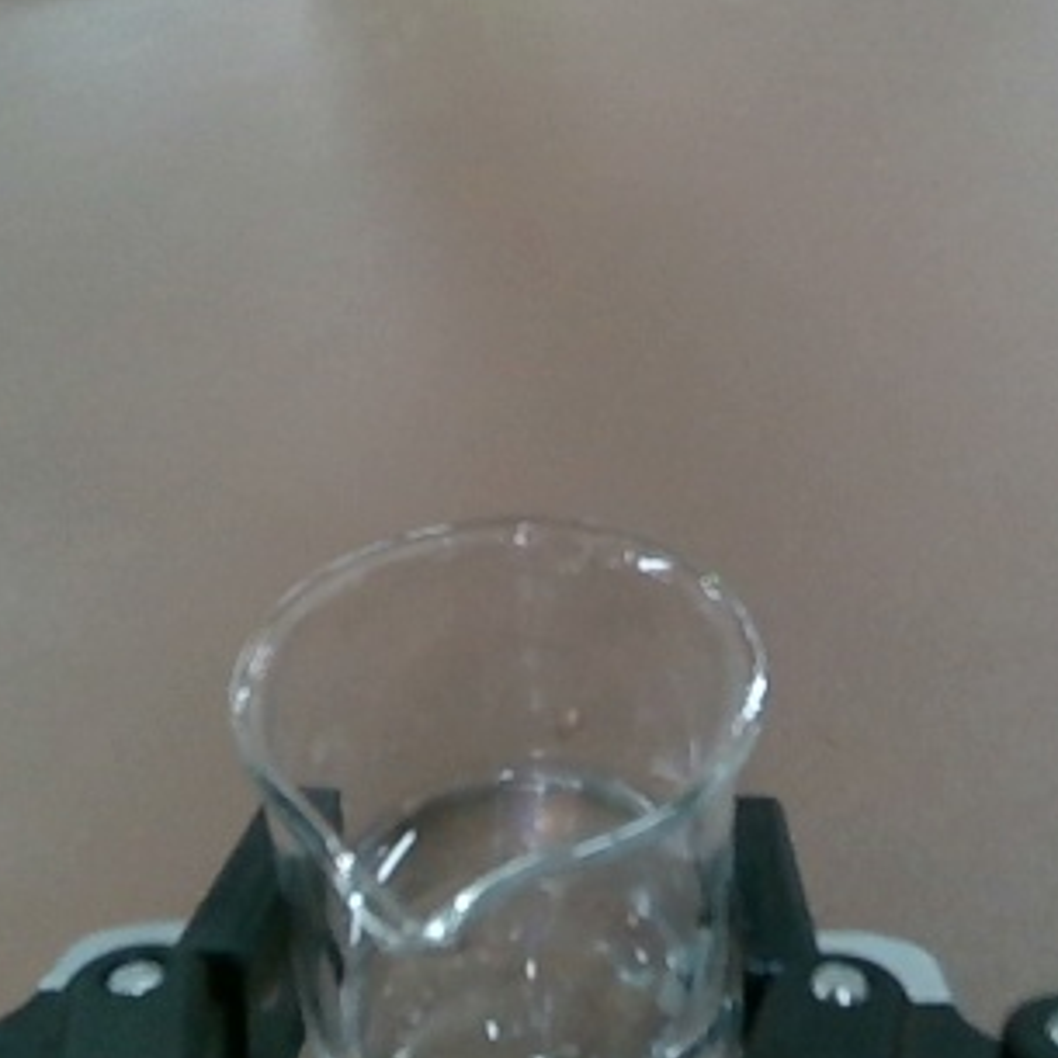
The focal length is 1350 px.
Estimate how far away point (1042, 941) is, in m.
0.169
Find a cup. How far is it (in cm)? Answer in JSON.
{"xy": [490, 719], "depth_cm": 17.5}
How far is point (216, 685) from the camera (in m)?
0.229
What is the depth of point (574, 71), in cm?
43.5
